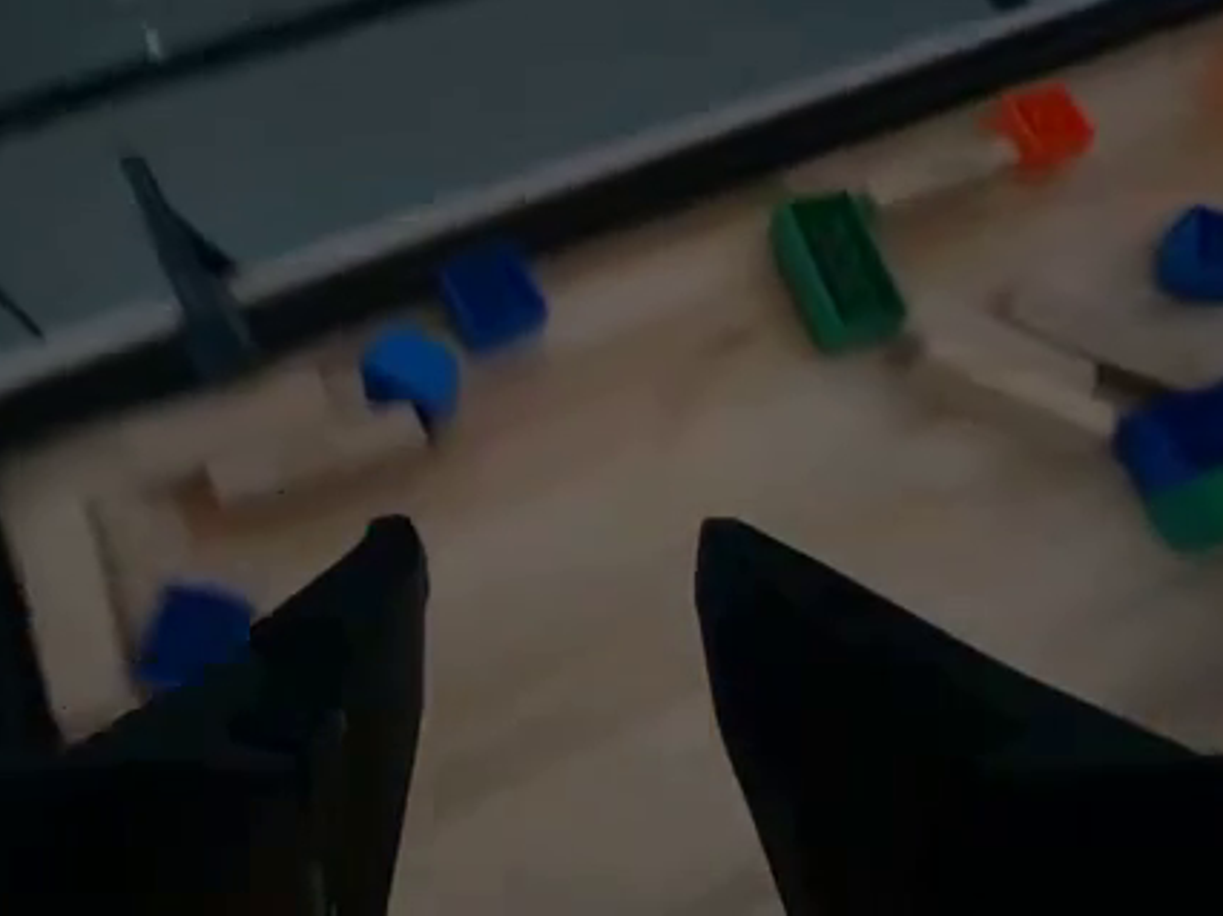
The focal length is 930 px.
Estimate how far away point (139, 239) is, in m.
1.360
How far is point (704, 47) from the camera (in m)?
1.572
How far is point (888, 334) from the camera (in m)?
0.375
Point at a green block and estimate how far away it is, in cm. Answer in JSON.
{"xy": [839, 282], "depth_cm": 37.0}
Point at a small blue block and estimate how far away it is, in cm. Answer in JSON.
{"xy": [1215, 242], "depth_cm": 38.5}
